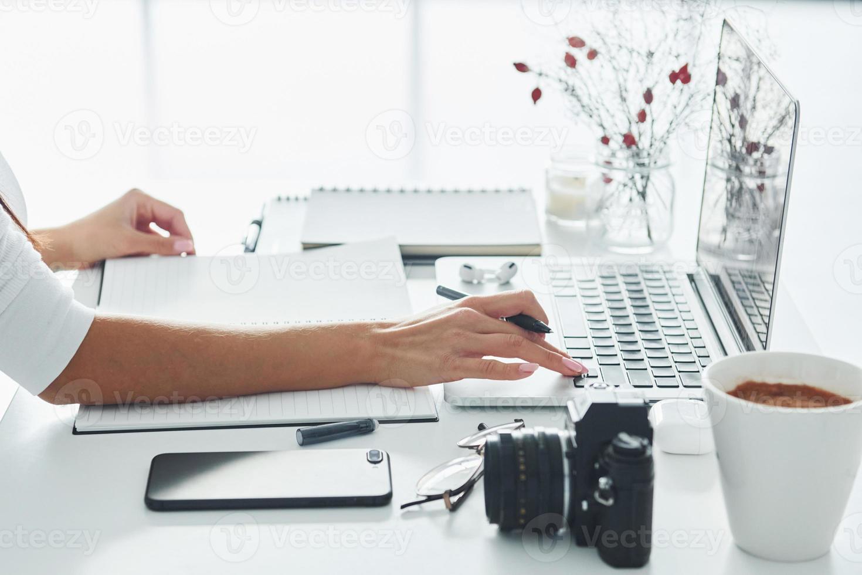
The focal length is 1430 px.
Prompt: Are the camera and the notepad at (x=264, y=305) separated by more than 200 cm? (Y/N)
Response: N.

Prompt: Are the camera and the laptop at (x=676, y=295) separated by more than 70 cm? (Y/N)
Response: Y.

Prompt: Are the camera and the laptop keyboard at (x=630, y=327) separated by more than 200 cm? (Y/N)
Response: N.

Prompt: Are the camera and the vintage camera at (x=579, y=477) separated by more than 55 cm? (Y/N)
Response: Y.

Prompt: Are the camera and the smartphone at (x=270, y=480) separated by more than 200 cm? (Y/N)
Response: N.

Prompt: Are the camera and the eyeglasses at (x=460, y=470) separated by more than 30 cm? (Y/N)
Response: Y.

